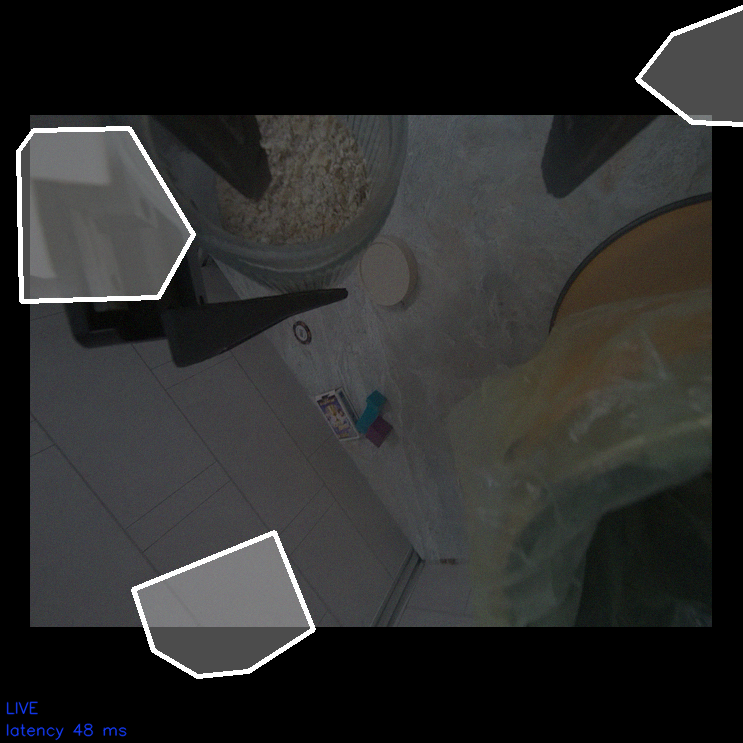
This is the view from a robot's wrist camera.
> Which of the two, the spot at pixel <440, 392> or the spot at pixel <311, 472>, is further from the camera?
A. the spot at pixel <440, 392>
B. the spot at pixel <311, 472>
B
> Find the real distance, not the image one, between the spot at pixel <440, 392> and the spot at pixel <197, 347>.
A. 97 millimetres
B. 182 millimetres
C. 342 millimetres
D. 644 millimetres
C
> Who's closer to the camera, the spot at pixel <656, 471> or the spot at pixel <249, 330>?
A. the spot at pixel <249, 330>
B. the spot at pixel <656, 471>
B
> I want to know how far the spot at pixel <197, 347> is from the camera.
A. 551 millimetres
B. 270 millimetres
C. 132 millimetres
C
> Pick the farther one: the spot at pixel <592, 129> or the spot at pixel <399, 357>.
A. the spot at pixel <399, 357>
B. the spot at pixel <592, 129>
A
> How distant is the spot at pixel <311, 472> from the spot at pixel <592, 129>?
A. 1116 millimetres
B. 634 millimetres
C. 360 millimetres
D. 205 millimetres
B
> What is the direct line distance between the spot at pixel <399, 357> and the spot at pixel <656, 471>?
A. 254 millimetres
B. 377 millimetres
B
